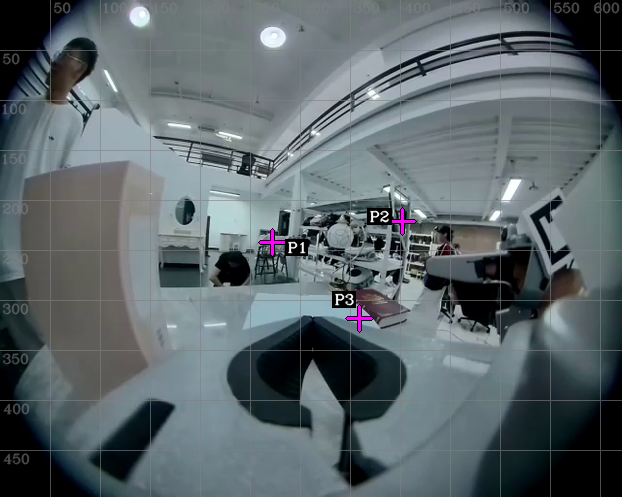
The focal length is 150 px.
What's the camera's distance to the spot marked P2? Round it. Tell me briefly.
Maybe 1.9 m.
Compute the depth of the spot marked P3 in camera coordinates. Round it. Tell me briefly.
0.4 m or so.
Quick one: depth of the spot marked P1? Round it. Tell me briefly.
2.1 m or so.
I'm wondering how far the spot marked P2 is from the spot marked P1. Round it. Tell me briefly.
Roughly 1.9 m in a straight line.
